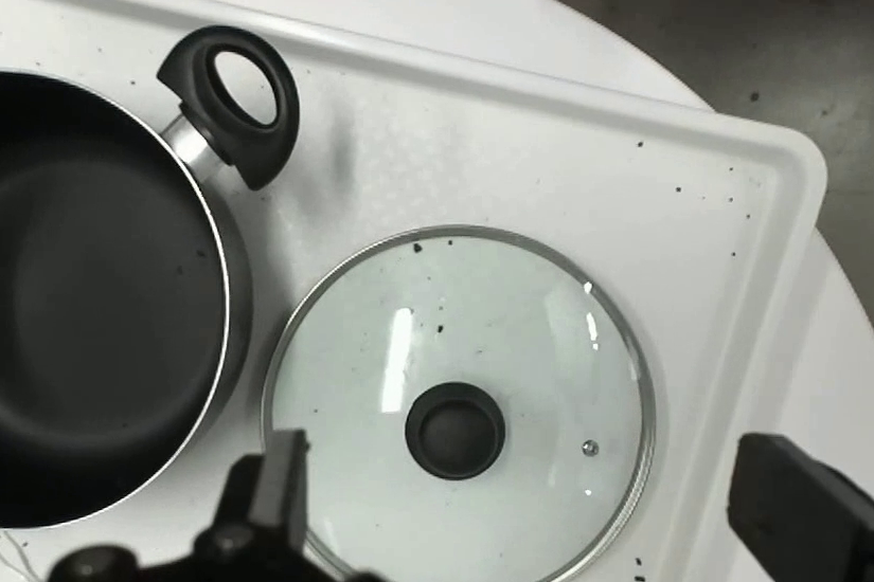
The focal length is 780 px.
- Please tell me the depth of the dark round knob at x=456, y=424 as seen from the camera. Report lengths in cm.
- 44.1 cm.
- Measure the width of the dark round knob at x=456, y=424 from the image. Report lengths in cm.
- 5.7 cm.
